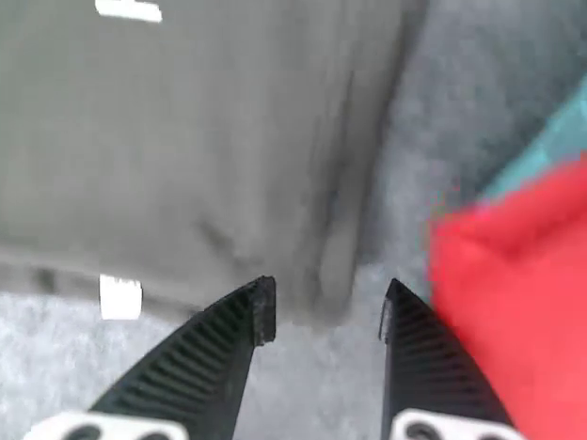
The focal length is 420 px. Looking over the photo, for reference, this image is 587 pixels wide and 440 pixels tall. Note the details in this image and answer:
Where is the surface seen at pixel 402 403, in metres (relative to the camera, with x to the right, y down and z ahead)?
(0.021, 0.036, 0.082)

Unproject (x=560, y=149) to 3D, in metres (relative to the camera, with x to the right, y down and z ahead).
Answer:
(0.068, -0.018, 0.106)

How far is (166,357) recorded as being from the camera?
0.094m

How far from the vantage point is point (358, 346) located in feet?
0.596

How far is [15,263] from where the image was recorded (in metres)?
0.174

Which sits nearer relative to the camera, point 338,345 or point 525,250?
point 525,250

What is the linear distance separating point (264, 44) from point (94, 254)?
0.104 meters

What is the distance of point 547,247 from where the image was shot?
0.097 m

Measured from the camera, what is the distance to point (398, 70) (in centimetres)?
13.1

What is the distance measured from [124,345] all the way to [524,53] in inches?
7.45

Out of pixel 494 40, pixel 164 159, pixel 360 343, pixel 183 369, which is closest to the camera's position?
pixel 183 369

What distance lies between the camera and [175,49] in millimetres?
134

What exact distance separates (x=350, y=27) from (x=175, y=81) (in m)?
0.057

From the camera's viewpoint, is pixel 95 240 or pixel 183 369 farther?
pixel 95 240

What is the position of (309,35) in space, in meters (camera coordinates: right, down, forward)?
(0.005, -0.056, 0.129)

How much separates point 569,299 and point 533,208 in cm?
2.3

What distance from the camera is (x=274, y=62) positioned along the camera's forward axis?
133mm

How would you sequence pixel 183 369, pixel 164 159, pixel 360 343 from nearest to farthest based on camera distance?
pixel 183 369
pixel 164 159
pixel 360 343

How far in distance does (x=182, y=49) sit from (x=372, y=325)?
0.126m

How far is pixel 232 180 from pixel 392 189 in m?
0.057

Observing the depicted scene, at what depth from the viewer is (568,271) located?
0.305ft

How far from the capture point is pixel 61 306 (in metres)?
0.182

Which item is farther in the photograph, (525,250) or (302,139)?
(302,139)
